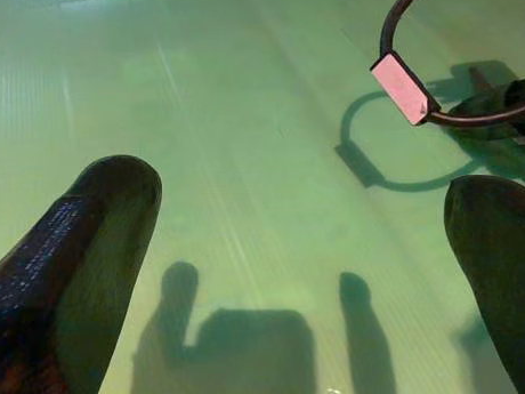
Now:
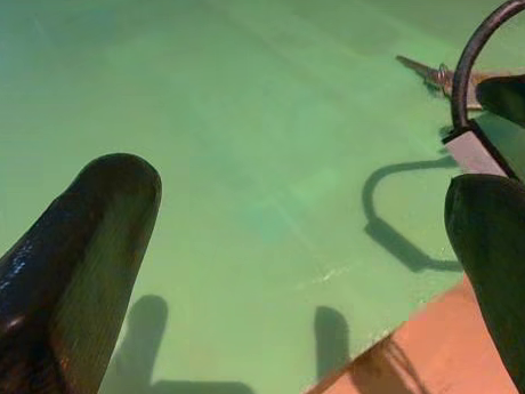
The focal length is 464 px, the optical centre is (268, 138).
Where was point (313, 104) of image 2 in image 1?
[314, 193]
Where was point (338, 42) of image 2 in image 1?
[388, 106]
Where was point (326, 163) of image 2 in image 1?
[290, 294]
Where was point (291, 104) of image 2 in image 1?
[287, 186]
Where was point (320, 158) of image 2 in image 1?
[286, 281]
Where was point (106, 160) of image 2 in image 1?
on the gripper
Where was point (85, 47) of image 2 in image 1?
[94, 50]
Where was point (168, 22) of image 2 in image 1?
[198, 35]
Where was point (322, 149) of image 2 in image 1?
[295, 268]
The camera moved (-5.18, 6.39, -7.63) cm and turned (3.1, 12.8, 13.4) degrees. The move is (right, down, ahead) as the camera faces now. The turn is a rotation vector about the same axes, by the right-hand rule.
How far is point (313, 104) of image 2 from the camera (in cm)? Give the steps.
Same point in image 1: (314, 193)
Lens distortion: small
Corrected for the turn = (314, 193) rotated by (-3.1, -12.8, -13.4) degrees = (225, 218)
Parallax in y = 218 - 104 = 114 px
Pixels from centre = 218 - 138 = 80 px
Depth = (focal length * move down - pixels from centre * move ahead) / parallax = (464 * 6.39 - 80 * (-7.63)) / 114 = (2964.96 - (-610.4)) / 114 = 3575.36 / 114 = 31.4 cm
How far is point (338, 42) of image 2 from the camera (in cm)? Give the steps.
Same point in image 1: (388, 106)
Lens distortion: small
Corrected for the turn = (388, 106) rotated by (-3.1, -12.8, -13.4) degrees = (275, 117)
Parallax in y = 117 - 42 = 75 px
Pixels from centre = 117 - 138 = -21 px
Depth = (focal length * move down - pixels from centre * move ahead) / parallax = (464 * 6.39 - (-21) * (-7.63)) / 75 = (2964.96 - 160.23) / 75 = 2804.73 / 75 = 37.4 cm
